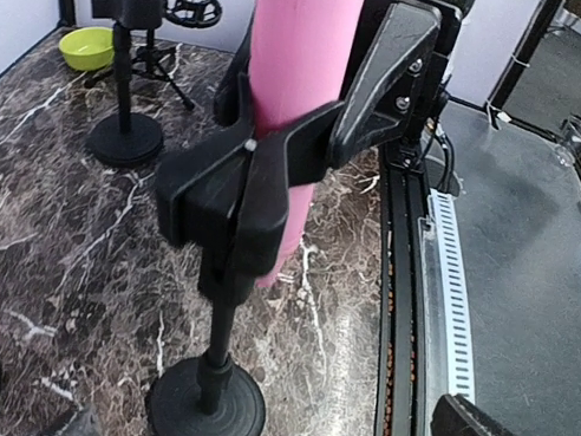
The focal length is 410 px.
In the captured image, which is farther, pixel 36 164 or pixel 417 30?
pixel 36 164

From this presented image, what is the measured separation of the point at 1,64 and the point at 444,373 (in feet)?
2.948

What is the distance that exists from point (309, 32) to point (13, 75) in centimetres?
74.2

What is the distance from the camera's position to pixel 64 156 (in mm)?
505

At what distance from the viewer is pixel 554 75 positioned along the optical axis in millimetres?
3480

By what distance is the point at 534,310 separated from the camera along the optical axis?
0.513 metres

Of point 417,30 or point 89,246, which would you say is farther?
point 89,246

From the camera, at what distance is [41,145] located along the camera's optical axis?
50.8 cm

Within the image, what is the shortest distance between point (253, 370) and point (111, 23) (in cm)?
83.5

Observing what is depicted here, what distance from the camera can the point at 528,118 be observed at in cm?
264.5

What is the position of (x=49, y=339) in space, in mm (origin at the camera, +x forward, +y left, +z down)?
(351, 245, 126)

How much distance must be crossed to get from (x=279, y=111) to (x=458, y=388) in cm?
41.8

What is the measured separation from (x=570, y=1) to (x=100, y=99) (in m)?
0.931

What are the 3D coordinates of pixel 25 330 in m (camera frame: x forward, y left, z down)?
(0.349, 0.274, 0.119)

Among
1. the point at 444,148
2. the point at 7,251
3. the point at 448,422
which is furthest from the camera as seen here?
the point at 444,148

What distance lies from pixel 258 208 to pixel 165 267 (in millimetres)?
360

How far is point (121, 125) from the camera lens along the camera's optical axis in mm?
522

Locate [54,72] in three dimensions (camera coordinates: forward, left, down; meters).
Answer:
(0.625, 0.430, -0.269)

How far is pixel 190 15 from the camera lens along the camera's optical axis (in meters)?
0.510

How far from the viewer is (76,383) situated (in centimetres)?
33.2

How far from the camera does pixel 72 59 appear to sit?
59.8 cm

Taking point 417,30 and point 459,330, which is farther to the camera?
point 459,330

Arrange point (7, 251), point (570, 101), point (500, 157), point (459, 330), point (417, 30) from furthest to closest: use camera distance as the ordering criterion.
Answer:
point (570, 101) → point (500, 157) → point (459, 330) → point (7, 251) → point (417, 30)
